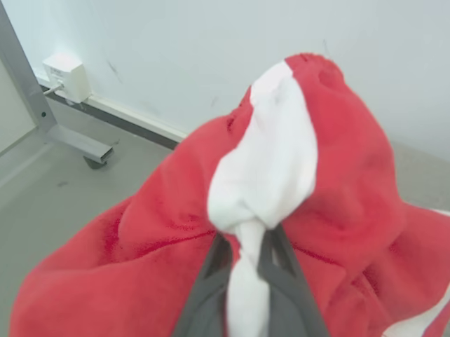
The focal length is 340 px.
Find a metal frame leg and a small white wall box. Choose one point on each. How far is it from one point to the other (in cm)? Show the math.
Metal frame leg: pixel (26, 90), depth ≈ 73.9 cm
Small white wall box: pixel (66, 76), depth ≈ 79.3 cm
Gap across the image ≈ 7.9 cm
Depth gap = 79.3 - 73.9 = 5.4 cm
Straight-line distance = √(gap across the image² + depth gap²) = √(7.9² + 5.4²) = 9.6 cm
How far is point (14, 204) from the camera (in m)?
0.776
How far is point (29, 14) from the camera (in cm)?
72.6
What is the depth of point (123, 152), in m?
0.869
